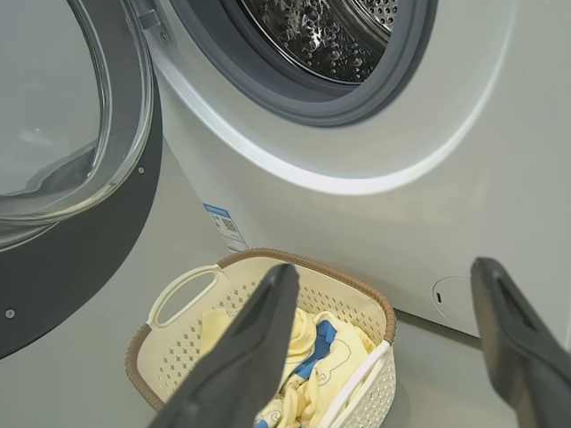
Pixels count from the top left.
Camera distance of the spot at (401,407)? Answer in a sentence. The spot at (401,407) sits about 50.3 centimeters away.
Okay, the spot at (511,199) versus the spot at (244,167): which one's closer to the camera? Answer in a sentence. Pretty sure it's the spot at (511,199).
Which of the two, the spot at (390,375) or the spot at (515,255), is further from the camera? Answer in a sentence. The spot at (390,375) is the farther one.
